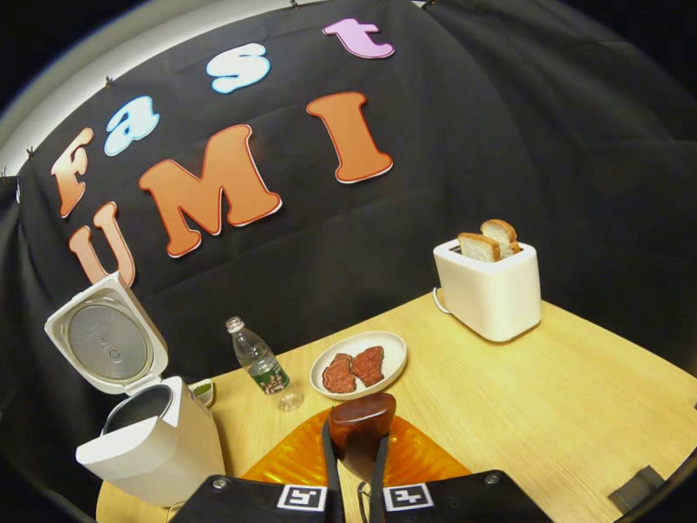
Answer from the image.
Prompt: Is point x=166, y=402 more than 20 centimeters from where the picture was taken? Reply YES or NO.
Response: YES.

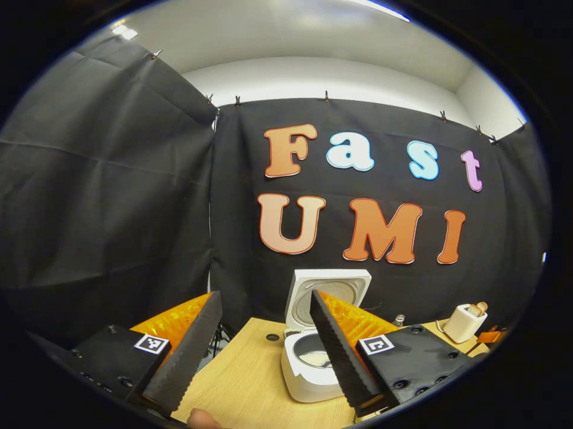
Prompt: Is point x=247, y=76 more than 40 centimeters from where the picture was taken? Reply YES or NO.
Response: YES.

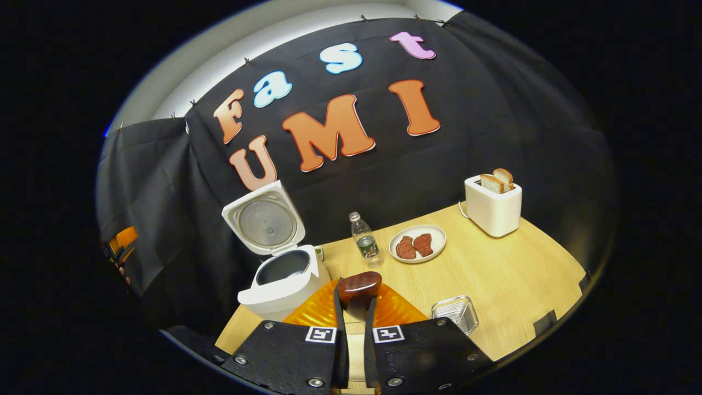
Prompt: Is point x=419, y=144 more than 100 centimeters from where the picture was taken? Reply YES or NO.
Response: NO.

